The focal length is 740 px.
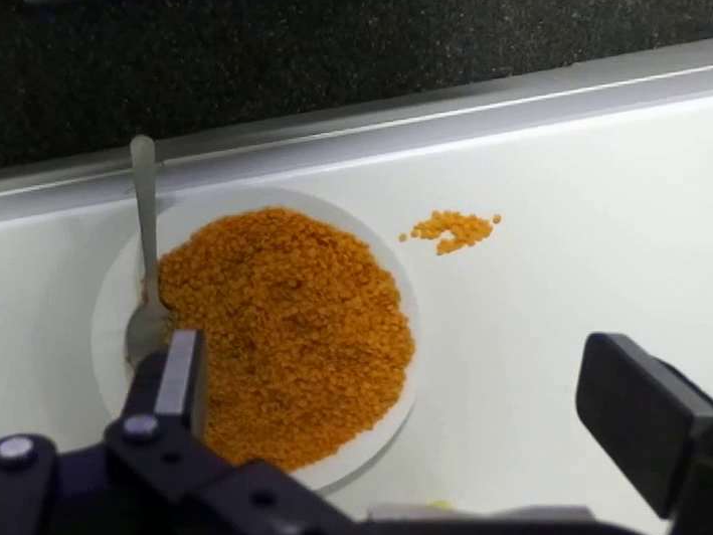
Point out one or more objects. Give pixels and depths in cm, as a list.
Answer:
- plate [112, 313]: 39.6 cm

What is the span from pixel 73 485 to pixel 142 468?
1.2cm

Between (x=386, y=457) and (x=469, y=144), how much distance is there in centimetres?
18.9

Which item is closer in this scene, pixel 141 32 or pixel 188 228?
pixel 188 228

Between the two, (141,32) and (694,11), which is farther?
(694,11)

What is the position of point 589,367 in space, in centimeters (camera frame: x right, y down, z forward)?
(5.1, 2.2, 16.8)

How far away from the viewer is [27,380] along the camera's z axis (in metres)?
0.40

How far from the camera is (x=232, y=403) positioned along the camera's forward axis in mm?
409

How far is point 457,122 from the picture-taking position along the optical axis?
1.426 feet

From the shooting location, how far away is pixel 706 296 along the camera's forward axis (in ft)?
1.45

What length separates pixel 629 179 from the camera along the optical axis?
0.42m

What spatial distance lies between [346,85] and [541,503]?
91.5 centimetres

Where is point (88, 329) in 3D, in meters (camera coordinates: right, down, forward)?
(-0.153, 0.035, 0.399)

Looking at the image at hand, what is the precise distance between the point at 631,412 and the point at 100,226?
1.017 feet

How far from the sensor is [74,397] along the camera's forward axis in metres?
0.41

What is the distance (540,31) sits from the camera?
127.5 centimetres

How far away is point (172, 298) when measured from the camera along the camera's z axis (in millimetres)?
391

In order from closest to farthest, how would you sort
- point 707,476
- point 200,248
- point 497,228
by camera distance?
point 707,476, point 200,248, point 497,228
